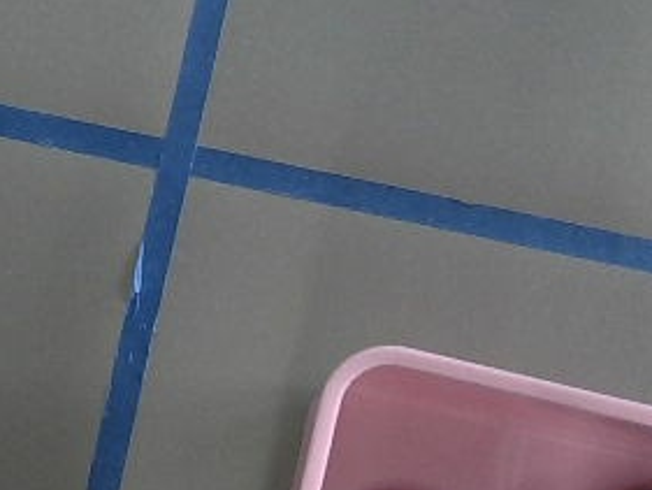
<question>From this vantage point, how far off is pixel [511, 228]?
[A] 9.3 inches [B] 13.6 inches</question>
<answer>[B]</answer>
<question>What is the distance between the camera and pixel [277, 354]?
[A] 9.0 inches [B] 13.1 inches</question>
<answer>[B]</answer>
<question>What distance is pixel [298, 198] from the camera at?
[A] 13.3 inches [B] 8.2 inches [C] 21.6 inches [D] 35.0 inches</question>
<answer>[A]</answer>
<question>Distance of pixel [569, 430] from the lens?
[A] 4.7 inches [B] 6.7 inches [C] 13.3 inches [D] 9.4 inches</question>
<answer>[C]</answer>
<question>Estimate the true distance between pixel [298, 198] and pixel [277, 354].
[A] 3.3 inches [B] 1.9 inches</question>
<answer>[B]</answer>
